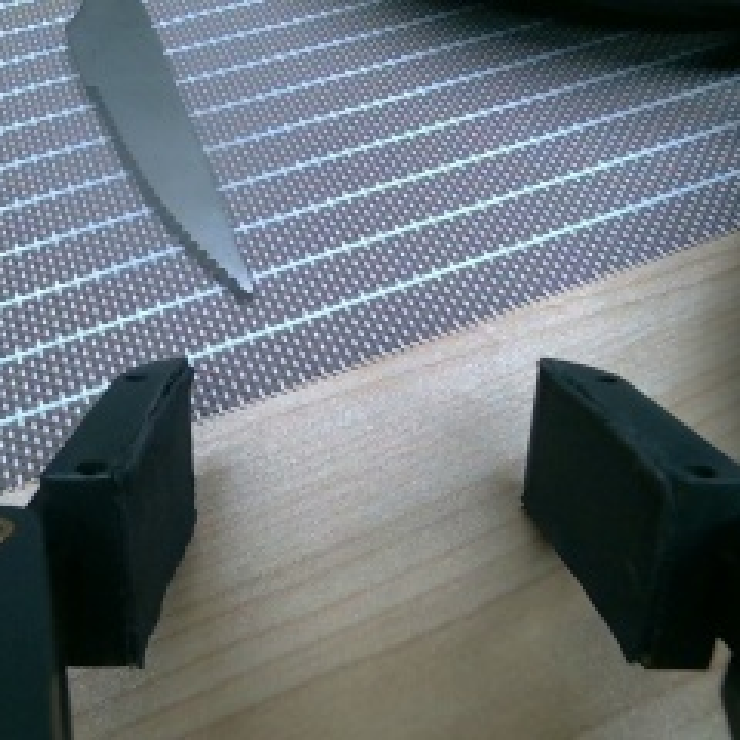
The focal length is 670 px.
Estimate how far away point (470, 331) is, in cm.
12.3
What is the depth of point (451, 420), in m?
0.11
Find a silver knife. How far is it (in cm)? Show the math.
Position in the image: (115, 50)
Edges: (131, 165), (195, 133)
Apparent span = sqrt((195 - 131)**2 + (165 - 133)**2) = 72 px
Real span ~ 1.6 cm
Distance = focal length * real span / apparent span = 670 * 1.6 / 72 = 14.9 cm
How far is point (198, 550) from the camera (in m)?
0.10
